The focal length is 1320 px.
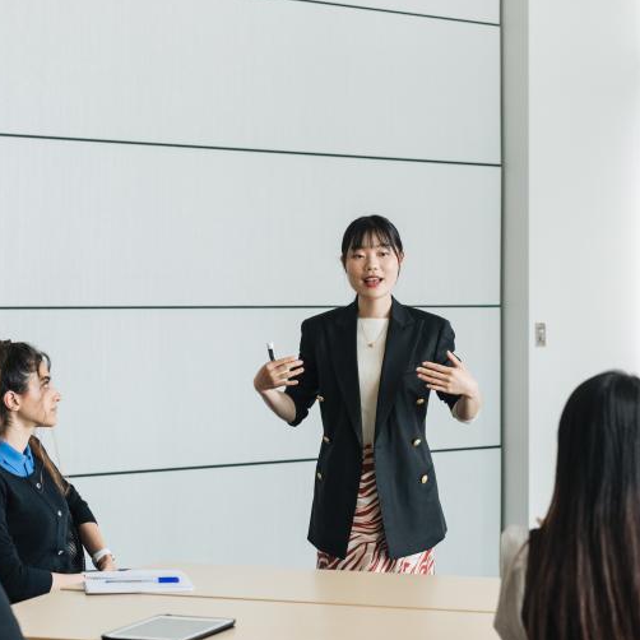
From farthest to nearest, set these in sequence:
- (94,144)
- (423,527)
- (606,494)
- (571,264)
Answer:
(571,264) > (94,144) > (423,527) > (606,494)

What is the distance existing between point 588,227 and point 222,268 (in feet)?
5.51

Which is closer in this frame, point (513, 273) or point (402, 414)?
point (402, 414)

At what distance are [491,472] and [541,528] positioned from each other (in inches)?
145

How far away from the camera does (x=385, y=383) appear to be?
3578 mm

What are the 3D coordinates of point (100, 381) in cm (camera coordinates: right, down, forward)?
(-81, 23, 486)

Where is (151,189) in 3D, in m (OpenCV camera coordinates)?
(-0.63, -0.49, 4.95)

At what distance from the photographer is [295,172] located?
525 cm

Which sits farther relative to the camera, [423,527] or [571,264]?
[571,264]

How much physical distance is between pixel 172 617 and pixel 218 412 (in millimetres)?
2305

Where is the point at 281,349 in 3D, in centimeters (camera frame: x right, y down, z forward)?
(-16, 12, 527)

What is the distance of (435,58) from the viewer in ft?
18.2

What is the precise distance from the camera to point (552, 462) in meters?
5.56

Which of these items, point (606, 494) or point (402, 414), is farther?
point (402, 414)

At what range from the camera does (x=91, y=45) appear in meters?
4.82

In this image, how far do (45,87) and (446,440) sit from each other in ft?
7.19

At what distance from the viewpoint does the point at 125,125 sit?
4895 mm

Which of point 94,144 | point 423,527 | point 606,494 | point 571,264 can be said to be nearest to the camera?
point 606,494

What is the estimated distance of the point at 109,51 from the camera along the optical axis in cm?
486

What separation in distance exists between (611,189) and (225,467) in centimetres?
211

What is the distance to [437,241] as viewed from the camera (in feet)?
18.2

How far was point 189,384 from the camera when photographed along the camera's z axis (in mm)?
5047

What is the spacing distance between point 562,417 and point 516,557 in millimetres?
304
